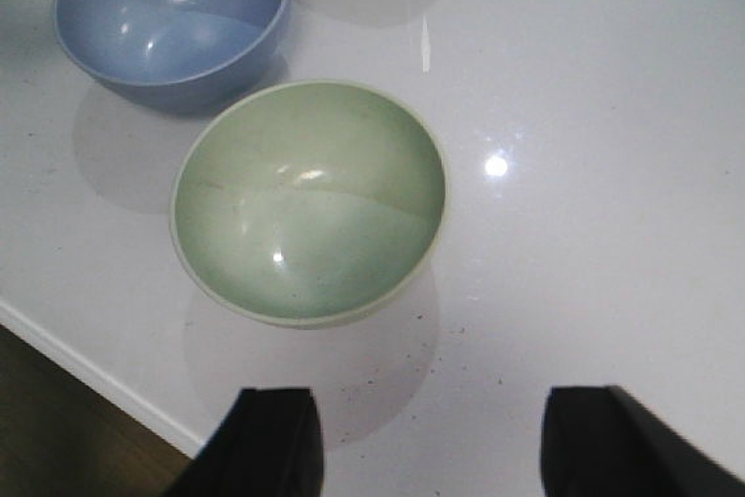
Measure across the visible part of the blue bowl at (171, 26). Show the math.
Actual size ≈ 12.1 cm
Edge pixels: (58, 38), (280, 38)
Size in pixels = 280 - 58 = 222 px
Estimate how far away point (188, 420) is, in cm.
32.5
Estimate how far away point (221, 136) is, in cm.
32.0
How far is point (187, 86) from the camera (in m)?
0.342
